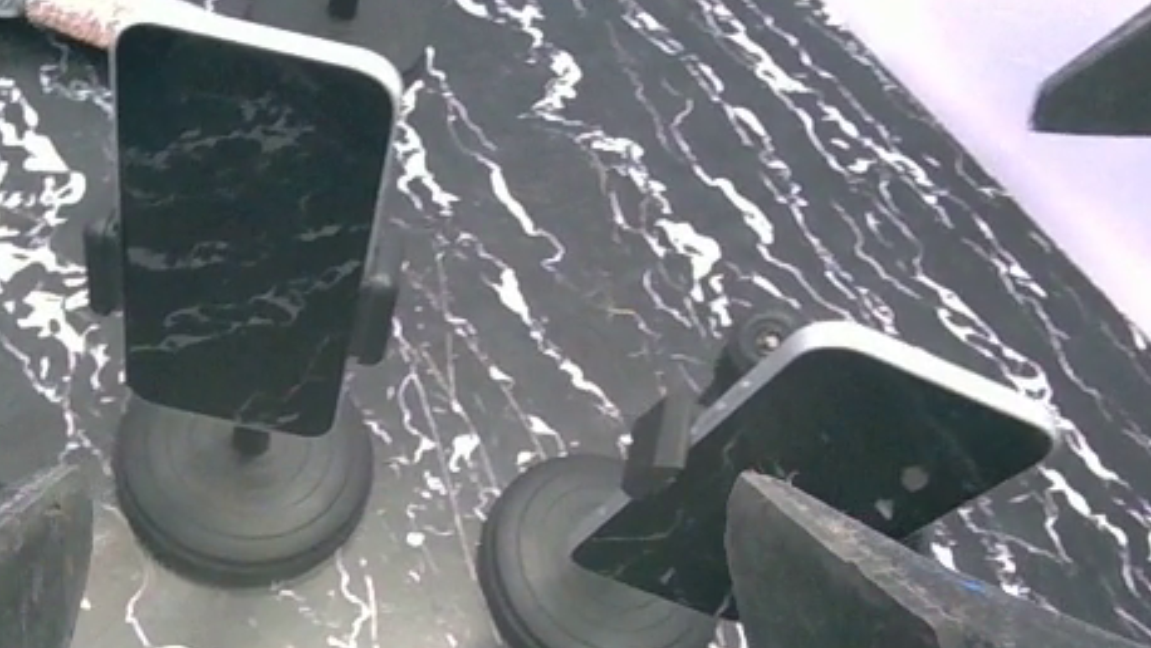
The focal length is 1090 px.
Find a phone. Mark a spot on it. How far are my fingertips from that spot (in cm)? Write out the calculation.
Where the fingertips would meet: at (406, 499), depth ≈ 14.9 cm
Phone: at (252, 106), depth ≈ 26.8 cm
Ahead = object depth - fingertip depth = 26.8 - 14.9 = 11.9 cm
Right of the fingertips ≈ -3.9 cm
Down from the fingertips ≈ -8.2 cm
Total distance = sqrt(ahead^2 + right^2 + down^2) = sqrt(11.9^2 + (-3.9)^2 + (-8.2)^2) = 15.0 cm
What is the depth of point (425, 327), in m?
0.551
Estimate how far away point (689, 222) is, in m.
0.639
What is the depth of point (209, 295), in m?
0.316
